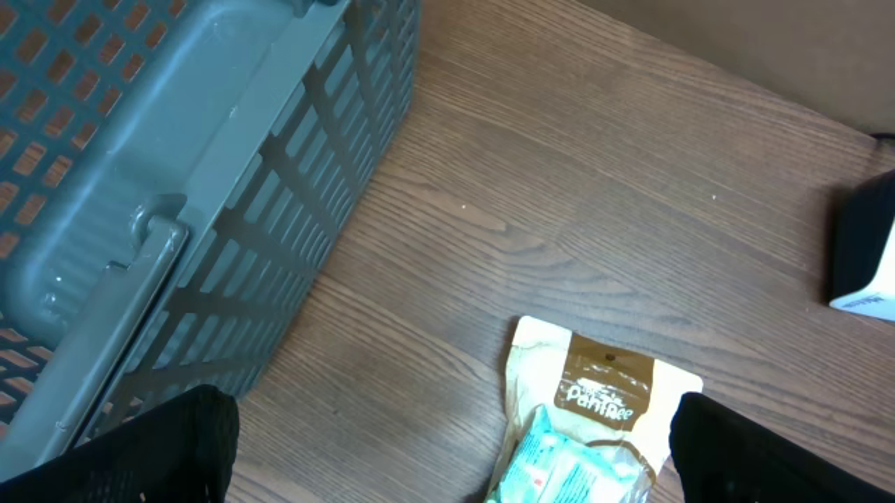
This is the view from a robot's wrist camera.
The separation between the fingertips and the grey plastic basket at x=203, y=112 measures 0.438 m.
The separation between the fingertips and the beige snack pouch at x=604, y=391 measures 0.297 m.
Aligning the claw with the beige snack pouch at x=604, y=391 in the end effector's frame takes 0.122 m to the right and 0.182 m down.
